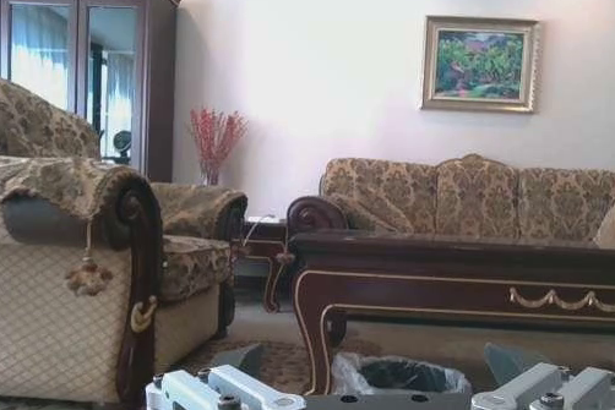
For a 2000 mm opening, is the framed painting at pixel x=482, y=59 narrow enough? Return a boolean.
True
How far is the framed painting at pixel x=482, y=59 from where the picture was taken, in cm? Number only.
333.7
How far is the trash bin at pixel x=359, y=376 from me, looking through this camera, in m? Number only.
0.887
